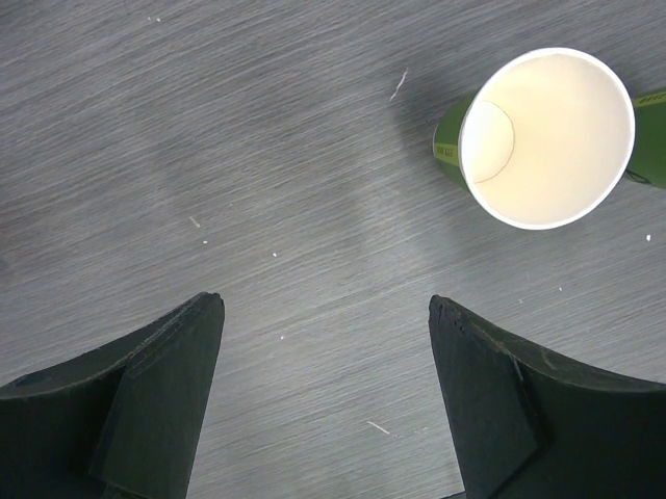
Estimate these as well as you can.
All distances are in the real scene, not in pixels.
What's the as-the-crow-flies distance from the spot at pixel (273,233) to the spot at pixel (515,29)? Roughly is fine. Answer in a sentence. From the spot at pixel (273,233) to the spot at pixel (515,29) it is 9 inches.
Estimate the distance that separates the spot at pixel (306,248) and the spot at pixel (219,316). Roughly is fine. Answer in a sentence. The distance from the spot at pixel (306,248) to the spot at pixel (219,316) is 7 inches.
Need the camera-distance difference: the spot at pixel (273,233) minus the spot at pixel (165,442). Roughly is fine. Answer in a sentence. The additional distance from the camera to the spot at pixel (273,233), beyond the spot at pixel (165,442), is 9 inches.
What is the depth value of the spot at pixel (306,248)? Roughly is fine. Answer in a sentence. The depth of the spot at pixel (306,248) is 13 inches.
